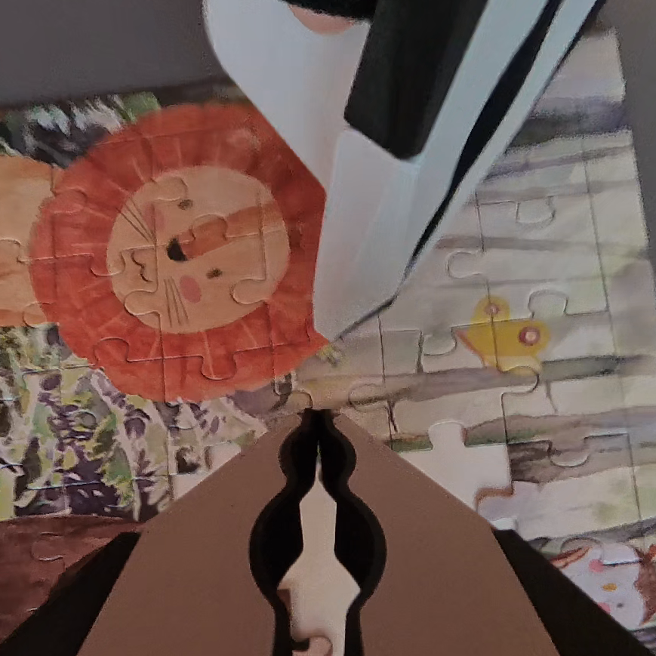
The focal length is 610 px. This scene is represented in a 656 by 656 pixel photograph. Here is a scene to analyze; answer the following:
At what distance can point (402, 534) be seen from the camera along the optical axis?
90 millimetres

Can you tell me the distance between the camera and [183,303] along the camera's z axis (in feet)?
0.60

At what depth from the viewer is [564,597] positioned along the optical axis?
0.08m

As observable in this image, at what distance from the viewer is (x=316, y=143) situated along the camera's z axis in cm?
13.4

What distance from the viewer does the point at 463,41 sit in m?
0.10

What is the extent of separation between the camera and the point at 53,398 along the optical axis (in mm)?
177
